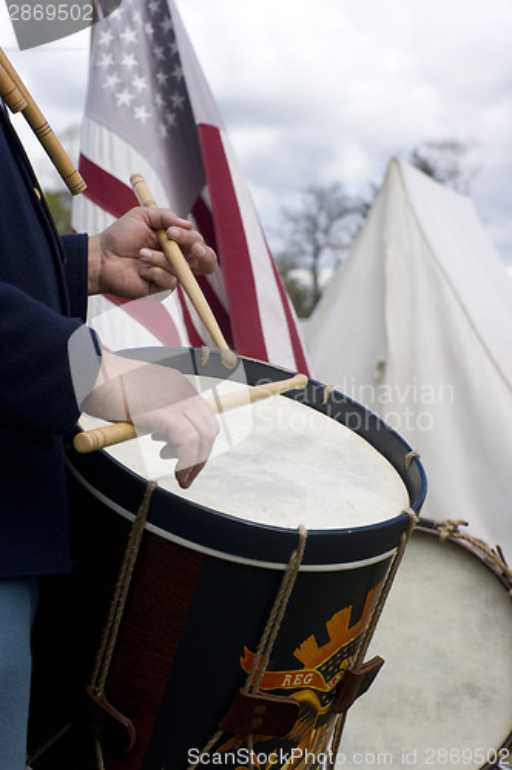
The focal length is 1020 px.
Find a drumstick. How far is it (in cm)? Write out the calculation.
Pixel: (218, 408)
Endpoints: (76, 445), (304, 378)
Span in the image = √((304 - 76)² + (445 - 378)²) = 238 px
Actual span ≈ 34.0 cm
Depth = focal length × actual span / span in the image = 1020 × 34.0 / 238 = 145.7 cm
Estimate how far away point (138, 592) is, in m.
1.653
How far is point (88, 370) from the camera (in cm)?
147.5
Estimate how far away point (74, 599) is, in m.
1.729
